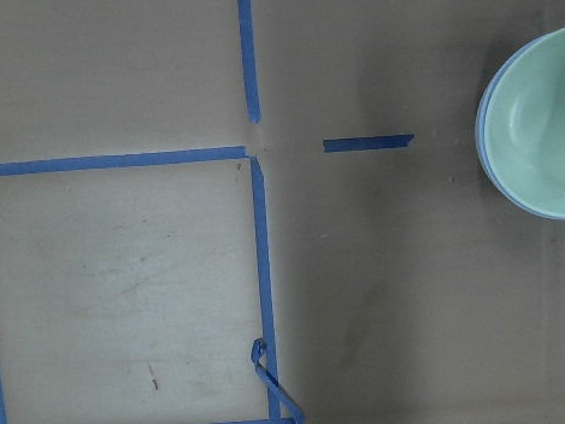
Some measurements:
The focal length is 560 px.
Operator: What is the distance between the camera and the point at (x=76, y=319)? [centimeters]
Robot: 47.5
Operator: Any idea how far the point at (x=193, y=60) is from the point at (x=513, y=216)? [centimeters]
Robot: 29.3
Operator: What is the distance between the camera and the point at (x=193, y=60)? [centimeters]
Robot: 44.9
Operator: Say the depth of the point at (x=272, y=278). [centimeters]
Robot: 47.1
